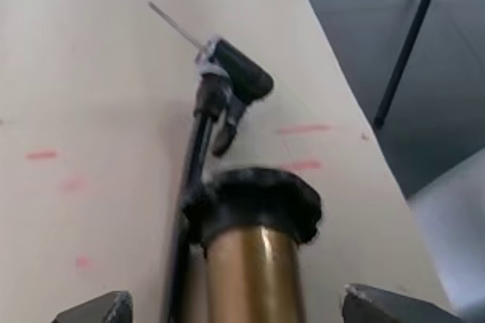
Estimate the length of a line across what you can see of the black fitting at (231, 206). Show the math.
Actual size: about 4.6 cm
Edge pixels: (182, 208), (320, 204)
Apparent size = sqrt((320 - 182)^2 + (208 - 204)^2) = 138 px
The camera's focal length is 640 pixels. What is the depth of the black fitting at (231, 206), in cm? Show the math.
Distance = focal length * actual size / apparent size = 640 * 4.6 / 138 = 21.3 cm
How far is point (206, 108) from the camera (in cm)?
25.5
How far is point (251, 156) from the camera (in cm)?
25.4
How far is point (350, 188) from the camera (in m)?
0.247
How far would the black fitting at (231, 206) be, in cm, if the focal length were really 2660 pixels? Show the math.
Distance = focal length * actual size / apparent size = 2660 * 4.6 / 138 = 88.7 cm
